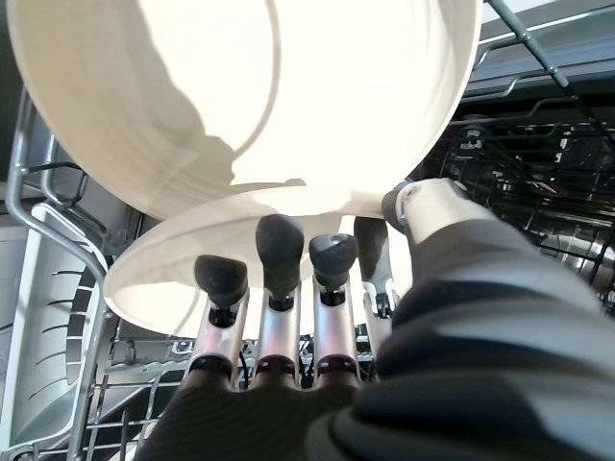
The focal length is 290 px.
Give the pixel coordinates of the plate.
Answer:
[241,86]

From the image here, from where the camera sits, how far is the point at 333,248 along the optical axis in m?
0.09
